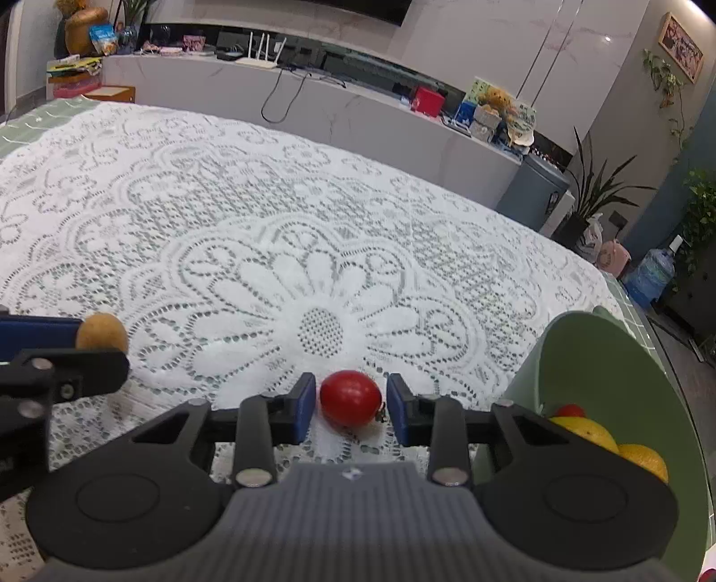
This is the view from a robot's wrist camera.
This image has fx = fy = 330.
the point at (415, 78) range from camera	58.0 inches
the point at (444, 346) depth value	9.1 inches
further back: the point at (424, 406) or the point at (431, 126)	The point at (431, 126)
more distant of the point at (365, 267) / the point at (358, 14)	The point at (358, 14)
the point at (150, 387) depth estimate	5.6 inches
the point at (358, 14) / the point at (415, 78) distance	18.5 inches
